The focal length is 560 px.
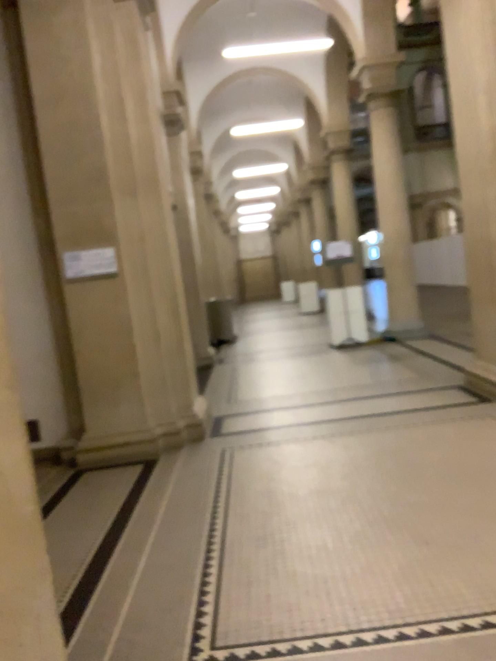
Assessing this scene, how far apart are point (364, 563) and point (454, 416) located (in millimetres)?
2454

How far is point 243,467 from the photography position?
4.18 meters

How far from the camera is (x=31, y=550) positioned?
149cm

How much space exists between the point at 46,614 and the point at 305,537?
1668 millimetres

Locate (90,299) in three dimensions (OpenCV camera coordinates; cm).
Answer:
(-135, -25, 477)

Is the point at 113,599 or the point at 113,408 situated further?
the point at 113,408

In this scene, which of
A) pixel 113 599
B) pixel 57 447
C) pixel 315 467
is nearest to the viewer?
pixel 113 599

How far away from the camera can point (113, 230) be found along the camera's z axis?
15.6 ft

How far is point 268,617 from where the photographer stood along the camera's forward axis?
2.33 m

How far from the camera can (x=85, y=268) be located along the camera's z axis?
187 inches

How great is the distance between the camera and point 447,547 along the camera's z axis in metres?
2.67

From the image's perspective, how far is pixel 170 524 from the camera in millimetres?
3352

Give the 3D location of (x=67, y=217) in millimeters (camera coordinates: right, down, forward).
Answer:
(-1524, -936, 4695)

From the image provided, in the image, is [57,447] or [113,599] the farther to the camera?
[57,447]

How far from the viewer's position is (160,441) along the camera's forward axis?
4965 millimetres

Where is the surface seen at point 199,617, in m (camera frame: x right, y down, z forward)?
(-0.21, 1.23, 2.39)

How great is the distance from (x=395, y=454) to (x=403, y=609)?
1.82 m

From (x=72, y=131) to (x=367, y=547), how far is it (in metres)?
3.87

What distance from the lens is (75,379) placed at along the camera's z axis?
191 inches

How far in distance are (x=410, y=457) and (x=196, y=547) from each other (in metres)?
1.70

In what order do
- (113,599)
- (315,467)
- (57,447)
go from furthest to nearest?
(57,447), (315,467), (113,599)

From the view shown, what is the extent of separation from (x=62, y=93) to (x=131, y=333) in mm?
2057
